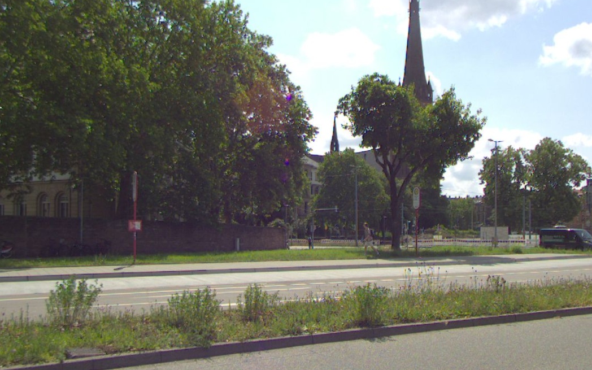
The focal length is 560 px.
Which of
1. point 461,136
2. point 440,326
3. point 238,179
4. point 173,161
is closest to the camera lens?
point 440,326

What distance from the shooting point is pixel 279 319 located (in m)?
7.29

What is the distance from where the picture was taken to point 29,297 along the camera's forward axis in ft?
39.9

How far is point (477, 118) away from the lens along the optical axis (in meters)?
34.5

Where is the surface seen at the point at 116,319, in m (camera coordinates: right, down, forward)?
(-2.33, 1.66, 7.03)

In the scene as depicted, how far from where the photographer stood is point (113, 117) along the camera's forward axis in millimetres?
31500

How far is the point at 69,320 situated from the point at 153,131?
2578 cm

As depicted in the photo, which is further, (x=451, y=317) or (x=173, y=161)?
(x=173, y=161)

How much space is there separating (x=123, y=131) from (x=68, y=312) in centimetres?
2571

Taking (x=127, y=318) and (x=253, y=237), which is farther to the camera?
(x=253, y=237)

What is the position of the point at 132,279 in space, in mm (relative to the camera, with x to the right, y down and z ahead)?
(-5103, 2814, 17059)

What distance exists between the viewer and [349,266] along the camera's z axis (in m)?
22.4

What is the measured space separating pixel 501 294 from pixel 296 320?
13.9 ft

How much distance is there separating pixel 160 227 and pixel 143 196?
12.7 feet

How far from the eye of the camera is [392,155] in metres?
37.1

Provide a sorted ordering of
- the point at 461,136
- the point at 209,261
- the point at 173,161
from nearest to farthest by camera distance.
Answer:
the point at 209,261 → the point at 461,136 → the point at 173,161

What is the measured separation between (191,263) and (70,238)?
15.9 meters

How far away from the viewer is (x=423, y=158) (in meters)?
36.2

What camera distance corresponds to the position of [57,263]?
20101 millimetres

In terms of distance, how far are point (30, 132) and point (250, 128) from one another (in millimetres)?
19477

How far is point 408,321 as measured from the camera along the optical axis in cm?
790

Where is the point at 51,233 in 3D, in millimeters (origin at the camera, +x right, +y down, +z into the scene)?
(-14477, 2738, 32423)

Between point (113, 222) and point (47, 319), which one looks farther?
point (113, 222)
